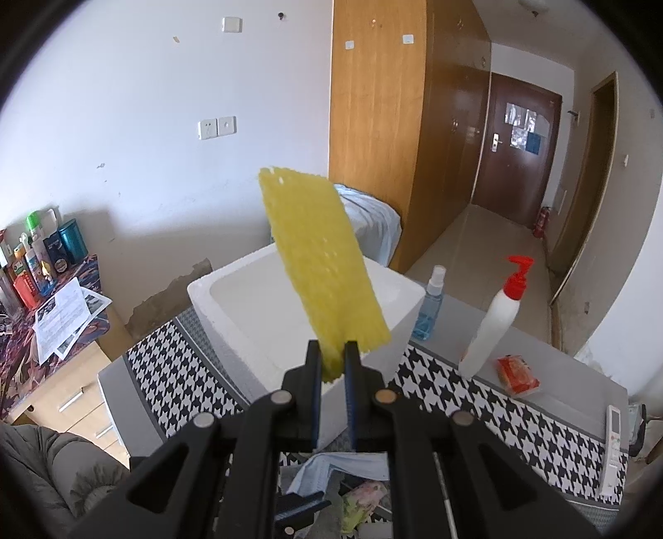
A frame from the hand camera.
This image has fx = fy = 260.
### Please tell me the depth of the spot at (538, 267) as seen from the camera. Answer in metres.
Around 1.965 m.

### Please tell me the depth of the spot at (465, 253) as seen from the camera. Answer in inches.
Around 81.3 in.

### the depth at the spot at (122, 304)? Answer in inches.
Around 33.8 in.

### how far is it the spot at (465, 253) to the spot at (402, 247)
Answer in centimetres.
Around 93.5 cm.

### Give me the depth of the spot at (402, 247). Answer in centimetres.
Around 152.7 cm.

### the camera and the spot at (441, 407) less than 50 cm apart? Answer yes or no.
Yes.

